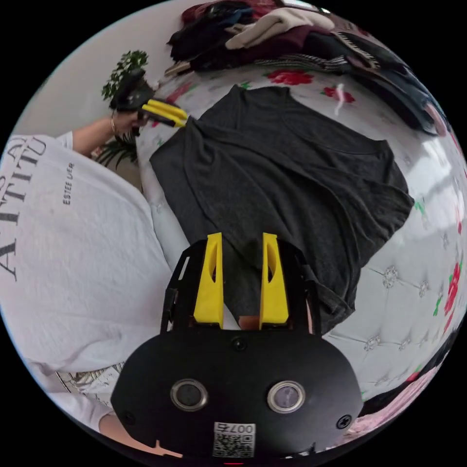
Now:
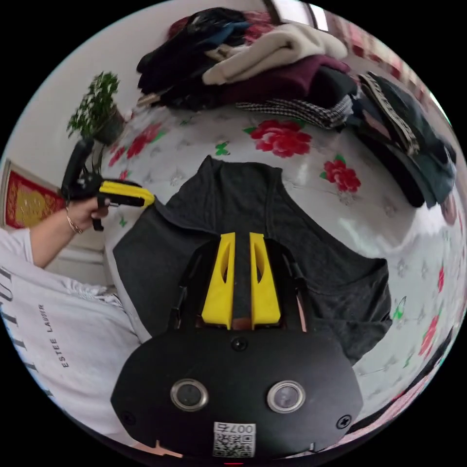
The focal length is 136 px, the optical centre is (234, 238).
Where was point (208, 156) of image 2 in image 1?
[235, 85]
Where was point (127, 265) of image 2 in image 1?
[161, 164]
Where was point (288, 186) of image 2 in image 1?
[295, 97]
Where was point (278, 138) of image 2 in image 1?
[287, 77]
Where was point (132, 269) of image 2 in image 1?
[165, 165]
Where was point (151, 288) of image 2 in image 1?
[181, 171]
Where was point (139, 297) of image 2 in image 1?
[168, 181]
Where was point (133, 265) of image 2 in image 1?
[167, 162]
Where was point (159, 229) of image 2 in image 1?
[195, 131]
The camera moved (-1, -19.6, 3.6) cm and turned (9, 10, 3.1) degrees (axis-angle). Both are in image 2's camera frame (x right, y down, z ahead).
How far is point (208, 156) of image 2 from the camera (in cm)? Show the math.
In image 1: (235, 85)
Lens distortion: too large to triangulate
Depth by eye ~ 23.6 cm
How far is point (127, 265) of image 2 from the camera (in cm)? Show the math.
In image 1: (161, 164)
Lens distortion: too large to triangulate
Depth by eye ~ 24.7 cm
